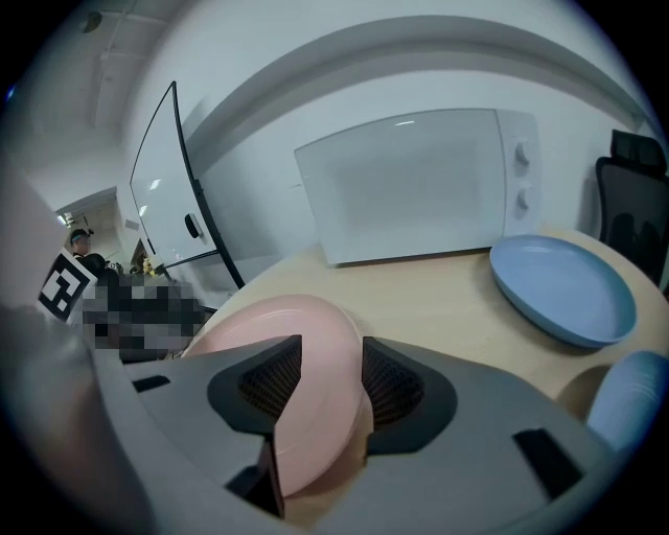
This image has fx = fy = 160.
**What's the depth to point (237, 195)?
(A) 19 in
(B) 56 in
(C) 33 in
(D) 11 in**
(C)

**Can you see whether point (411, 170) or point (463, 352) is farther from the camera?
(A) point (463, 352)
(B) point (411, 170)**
(B)

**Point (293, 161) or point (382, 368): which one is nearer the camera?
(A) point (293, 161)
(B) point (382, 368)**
(B)

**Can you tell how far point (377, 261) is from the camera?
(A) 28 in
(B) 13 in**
(B)

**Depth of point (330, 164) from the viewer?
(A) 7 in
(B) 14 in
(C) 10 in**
(C)

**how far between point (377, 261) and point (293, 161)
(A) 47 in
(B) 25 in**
(B)

